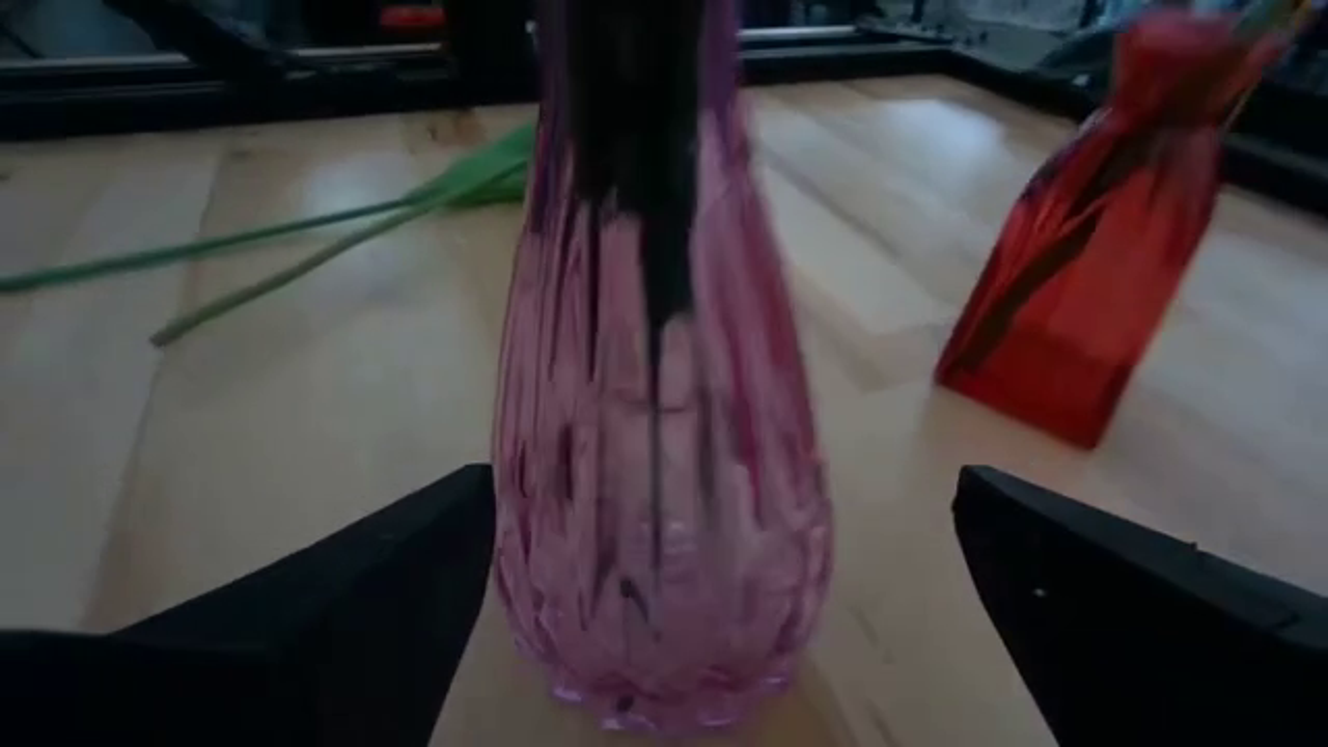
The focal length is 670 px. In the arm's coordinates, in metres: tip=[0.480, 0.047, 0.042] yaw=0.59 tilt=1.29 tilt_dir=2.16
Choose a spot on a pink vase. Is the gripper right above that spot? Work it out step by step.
Pink vase: at (660, 416)
Spot straight below the gripper: (735, 492)
Offset right in the picture ≈ -0.011 m
Offset up in the picture ≈ -0.001 m
Picture right, in the arm's axes = (cos(yaw), sin(yaw)) = (cos(0.59), sin(0.59)) = (0.831, 0.556)
Picture up, in the arm's axes = (-sin(yaw), cos(yaw)) = (-0.556, 0.831)
Move = offset right · picture right + offset up · picture up = -0.011 · (0.831, 0.556) + (-0.001) · (-0.556, 0.831) = (-0.009, -0.007) m
Goal = tip + move = (0.480, 0.047) + (-0.009, -0.007) = (0.471, 0.040) m
Length of the move = √((-0.009)² + (-0.007)²) = 0.011 m
Lined up (within 0.02 m)? 0.011 < 0.02, so yes
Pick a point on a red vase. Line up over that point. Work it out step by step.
Red vase: at (1088, 270)
Spot straight below the gripper: (735, 492)
Offset right in the picture ≈ 0.103 m
Offset up in the picture ≈ 0.087 m
Picture right, in the arm's axes = (cos(yaw), sin(yaw)) = (cos(0.59), sin(0.59)) = (0.831, 0.556)
Picture up, in the arm's axes = (-sin(yaw), cos(yaw)) = (-0.556, 0.831)
Move = offset right · picture right + offset up · picture up = 0.103 · (0.831, 0.556) + 0.087 · (-0.556, 0.831) = (0.037, 0.130) m
Goal = tip + move = (0.480, 0.047) + (0.037, 0.130) = (0.517, 0.177) m
Length of the move = √(0.037² + 0.130²) = 0.135 m
Already lined up (within 0.02 m)? 0.135 ≥ 0.02, so no
